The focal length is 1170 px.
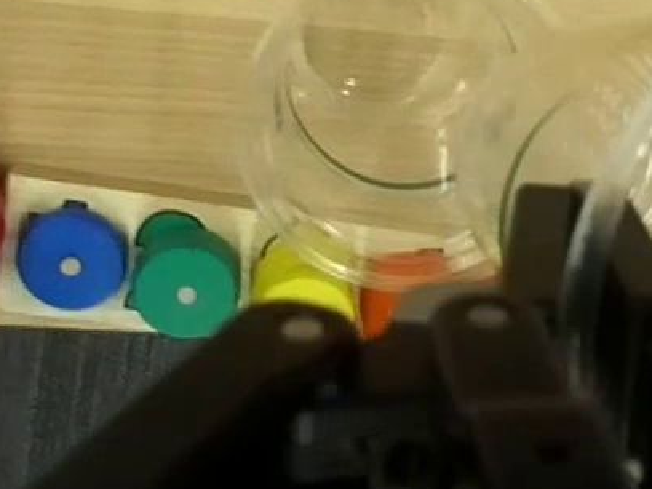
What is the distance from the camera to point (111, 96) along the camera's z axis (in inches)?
16.32

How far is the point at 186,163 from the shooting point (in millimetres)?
427

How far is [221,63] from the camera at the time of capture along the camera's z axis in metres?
0.412

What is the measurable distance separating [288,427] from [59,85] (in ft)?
1.062

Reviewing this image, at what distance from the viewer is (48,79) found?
1.346 feet

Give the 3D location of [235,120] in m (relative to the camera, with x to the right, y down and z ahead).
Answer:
(-0.032, -0.044, 0.421)

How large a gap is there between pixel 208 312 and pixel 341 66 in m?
0.099

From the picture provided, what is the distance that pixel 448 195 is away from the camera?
439 mm

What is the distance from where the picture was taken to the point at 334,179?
0.432 meters

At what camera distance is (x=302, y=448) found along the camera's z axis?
10.8cm

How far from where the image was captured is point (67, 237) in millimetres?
411

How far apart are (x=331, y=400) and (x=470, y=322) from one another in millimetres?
22

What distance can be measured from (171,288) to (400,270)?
83mm

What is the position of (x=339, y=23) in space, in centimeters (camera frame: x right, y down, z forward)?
(0.5, -7.7, 40.9)

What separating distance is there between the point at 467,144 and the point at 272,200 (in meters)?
0.075

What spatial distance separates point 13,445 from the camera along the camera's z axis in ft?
4.908

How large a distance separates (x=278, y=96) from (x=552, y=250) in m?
0.281

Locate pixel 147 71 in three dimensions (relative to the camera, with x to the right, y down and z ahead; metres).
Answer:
(-0.062, -0.061, 0.411)
